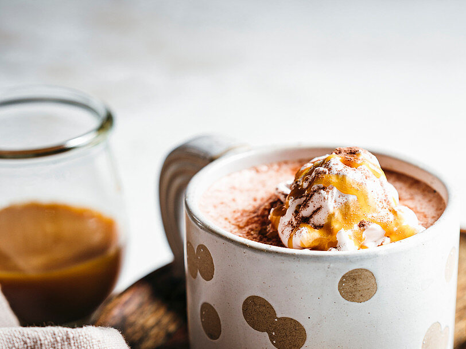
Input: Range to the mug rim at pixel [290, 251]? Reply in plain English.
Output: Along the camera's viewing axis, the mug rim at pixel [290, 251] is 36.6 centimetres out.
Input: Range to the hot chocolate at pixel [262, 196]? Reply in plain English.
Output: Along the camera's viewing axis, the hot chocolate at pixel [262, 196] is 42.4 centimetres out.
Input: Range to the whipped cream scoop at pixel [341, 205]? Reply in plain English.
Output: Along the camera's viewing axis, the whipped cream scoop at pixel [341, 205] is 38.0 centimetres out.
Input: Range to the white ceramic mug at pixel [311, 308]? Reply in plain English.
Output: Along the camera's viewing axis, the white ceramic mug at pixel [311, 308] is 37.2 centimetres out.
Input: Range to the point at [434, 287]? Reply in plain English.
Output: Along the camera's viewing axis, the point at [434, 287] is 38.9 centimetres out.
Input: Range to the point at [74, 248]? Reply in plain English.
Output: Along the camera's viewing axis, the point at [74, 248] is 47.4 centimetres out.
